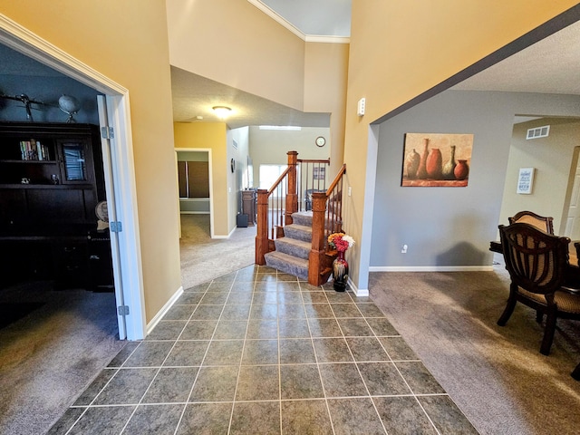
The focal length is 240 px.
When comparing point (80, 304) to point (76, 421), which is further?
point (80, 304)

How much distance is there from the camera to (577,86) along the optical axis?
3.14 metres

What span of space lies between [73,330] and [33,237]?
1.39 m

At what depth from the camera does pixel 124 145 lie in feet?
6.16

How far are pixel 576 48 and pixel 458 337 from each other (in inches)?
112

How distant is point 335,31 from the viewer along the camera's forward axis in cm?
544

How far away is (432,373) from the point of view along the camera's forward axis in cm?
179

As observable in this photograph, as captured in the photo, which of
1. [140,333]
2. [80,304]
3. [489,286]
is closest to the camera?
[140,333]

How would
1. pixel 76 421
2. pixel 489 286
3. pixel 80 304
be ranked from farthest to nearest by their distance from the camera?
1. pixel 489 286
2. pixel 80 304
3. pixel 76 421

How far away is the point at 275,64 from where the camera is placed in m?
3.79

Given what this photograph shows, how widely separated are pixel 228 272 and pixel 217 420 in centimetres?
232

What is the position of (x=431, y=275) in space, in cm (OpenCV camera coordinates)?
(220, 89, 368)

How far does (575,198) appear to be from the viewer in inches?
161

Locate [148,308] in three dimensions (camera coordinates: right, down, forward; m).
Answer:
(-1.33, 0.86, 2.23)

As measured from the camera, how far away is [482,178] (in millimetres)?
3635

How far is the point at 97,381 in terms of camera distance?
168 cm

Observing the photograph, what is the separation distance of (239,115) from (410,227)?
12.6 feet

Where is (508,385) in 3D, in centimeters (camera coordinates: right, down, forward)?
(156, 119, 169)

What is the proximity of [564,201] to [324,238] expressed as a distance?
434cm

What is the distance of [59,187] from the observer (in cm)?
292

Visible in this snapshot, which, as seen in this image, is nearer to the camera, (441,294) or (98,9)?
(98,9)

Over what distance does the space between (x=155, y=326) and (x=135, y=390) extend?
0.74m

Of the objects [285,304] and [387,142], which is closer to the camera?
[285,304]
